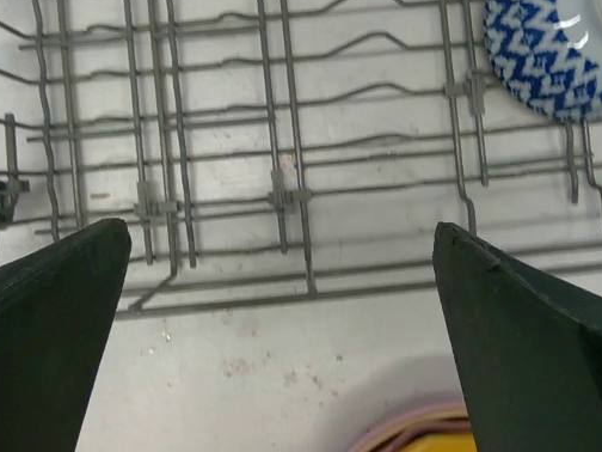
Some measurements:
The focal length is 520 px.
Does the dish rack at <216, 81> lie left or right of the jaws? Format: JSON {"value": "left"}
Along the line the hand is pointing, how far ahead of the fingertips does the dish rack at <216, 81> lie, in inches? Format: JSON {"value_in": 6.8}
